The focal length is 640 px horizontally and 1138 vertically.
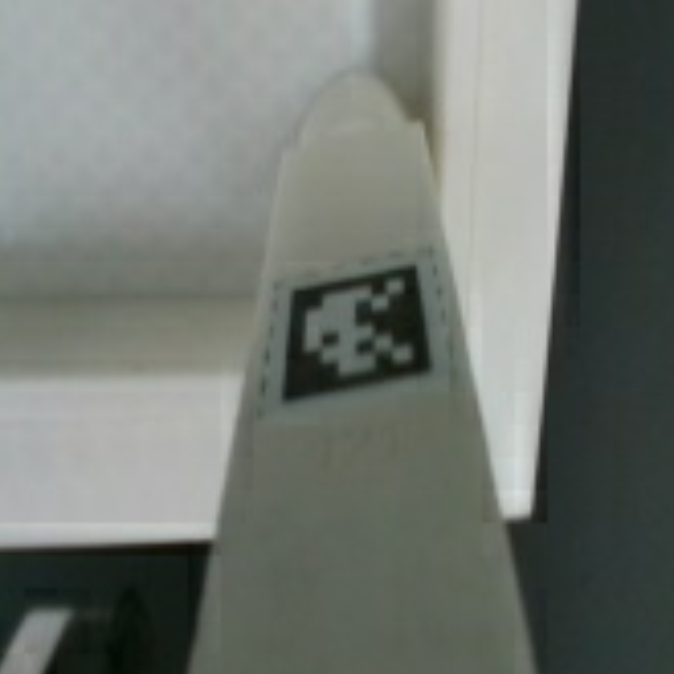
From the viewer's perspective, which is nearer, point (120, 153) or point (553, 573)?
point (120, 153)

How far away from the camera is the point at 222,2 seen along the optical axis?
16.4 centimetres

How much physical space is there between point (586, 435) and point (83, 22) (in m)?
0.156

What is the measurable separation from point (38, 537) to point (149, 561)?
3.9 centimetres

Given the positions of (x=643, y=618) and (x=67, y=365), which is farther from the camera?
(x=643, y=618)

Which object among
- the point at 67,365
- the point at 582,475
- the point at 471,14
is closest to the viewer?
the point at 471,14

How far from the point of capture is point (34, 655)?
7.8 centimetres

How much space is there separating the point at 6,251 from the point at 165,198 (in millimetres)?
43

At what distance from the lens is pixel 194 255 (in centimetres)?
18.1

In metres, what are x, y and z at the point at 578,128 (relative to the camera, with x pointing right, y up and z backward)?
(0.066, 0.032, -0.172)

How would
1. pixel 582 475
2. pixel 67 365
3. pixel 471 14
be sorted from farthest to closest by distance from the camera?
pixel 582 475, pixel 67 365, pixel 471 14

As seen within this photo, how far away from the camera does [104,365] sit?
16.6 cm

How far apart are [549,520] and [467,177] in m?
0.086

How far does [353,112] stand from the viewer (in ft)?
0.518

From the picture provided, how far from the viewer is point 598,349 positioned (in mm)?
189

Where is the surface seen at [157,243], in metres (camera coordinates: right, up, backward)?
(-0.049, 0.014, -0.180)

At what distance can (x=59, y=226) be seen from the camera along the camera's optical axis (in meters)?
0.179

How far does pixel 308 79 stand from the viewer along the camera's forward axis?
169 millimetres

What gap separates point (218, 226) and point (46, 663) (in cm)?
10.9

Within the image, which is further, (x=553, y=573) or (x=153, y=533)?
(x=553, y=573)

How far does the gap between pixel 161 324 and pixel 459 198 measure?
0.080m

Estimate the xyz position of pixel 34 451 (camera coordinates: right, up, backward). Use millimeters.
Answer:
(-75, -16, -169)

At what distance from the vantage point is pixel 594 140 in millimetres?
173
